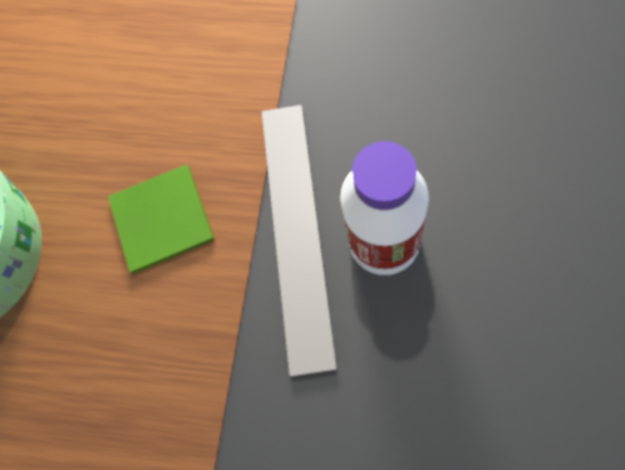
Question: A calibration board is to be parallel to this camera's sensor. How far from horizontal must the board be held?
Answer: 19°.

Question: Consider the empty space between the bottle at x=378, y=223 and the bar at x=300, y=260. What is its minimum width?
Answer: 1.9 centimetres.

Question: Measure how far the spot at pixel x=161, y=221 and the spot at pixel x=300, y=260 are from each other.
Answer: 9.8 centimetres.

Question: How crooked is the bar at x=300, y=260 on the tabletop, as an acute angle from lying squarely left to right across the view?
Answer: 83°.

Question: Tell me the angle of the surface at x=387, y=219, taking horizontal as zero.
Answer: 66°.

